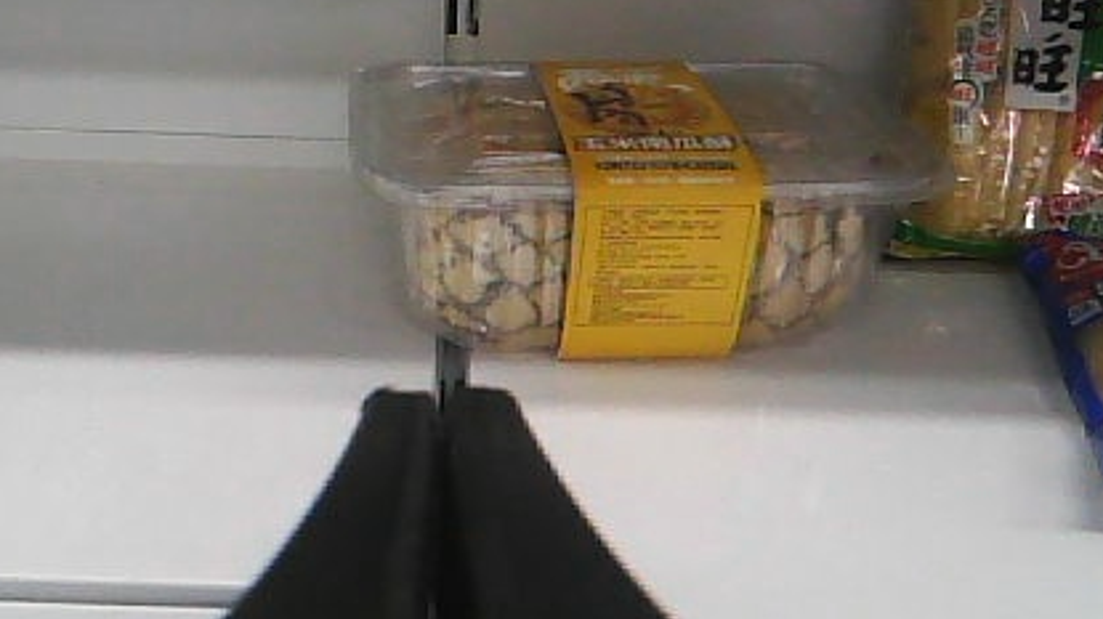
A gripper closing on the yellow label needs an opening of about 7 cm.
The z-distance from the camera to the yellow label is 52 cm.
